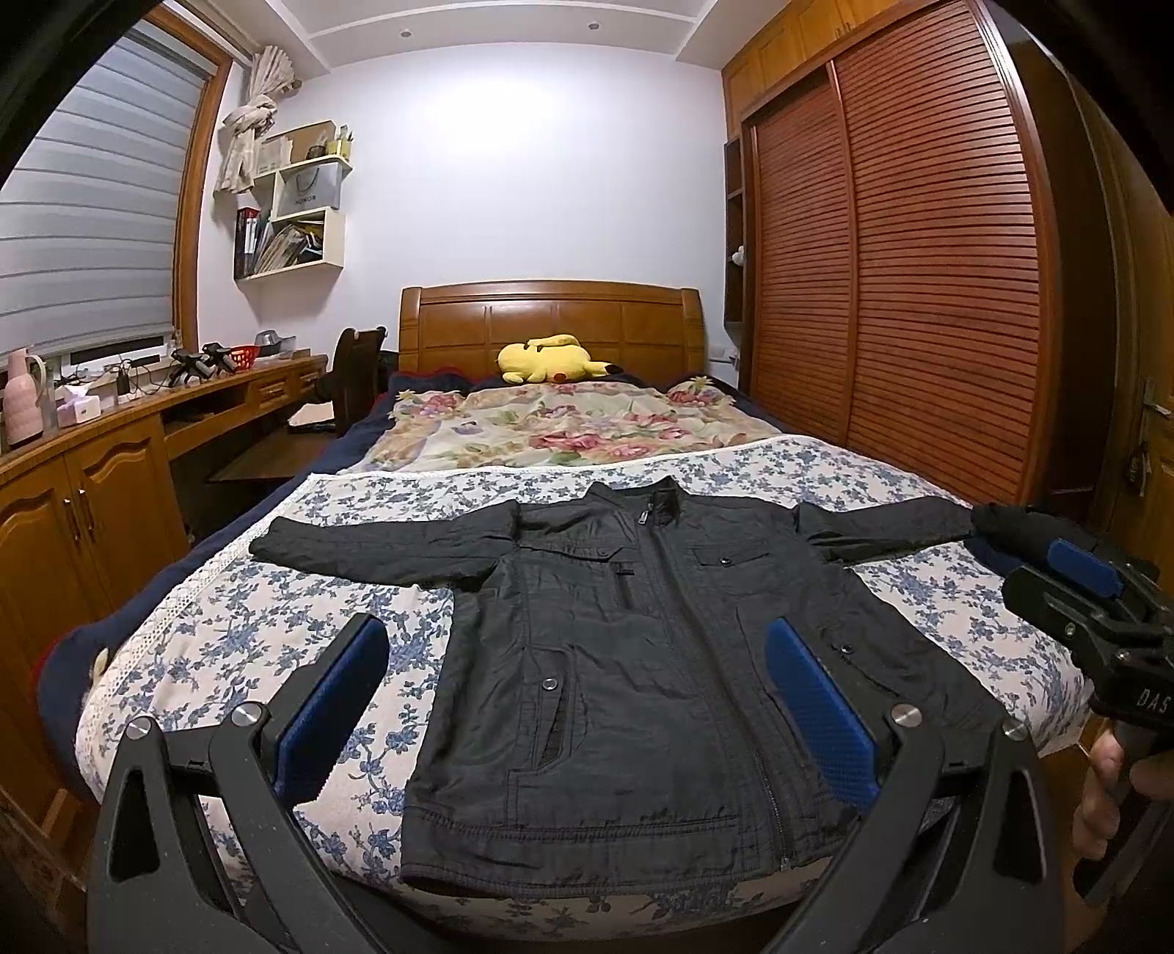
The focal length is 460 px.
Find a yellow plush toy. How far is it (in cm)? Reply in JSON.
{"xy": [547, 360], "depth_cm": 176.4}
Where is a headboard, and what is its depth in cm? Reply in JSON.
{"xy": [551, 323], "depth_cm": 188.7}
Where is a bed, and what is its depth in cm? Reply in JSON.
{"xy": [221, 632], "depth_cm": 39.6}
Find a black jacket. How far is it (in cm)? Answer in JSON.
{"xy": [632, 661], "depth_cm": 36.4}
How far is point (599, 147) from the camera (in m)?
1.70
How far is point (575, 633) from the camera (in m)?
0.39
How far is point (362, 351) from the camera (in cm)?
132.5
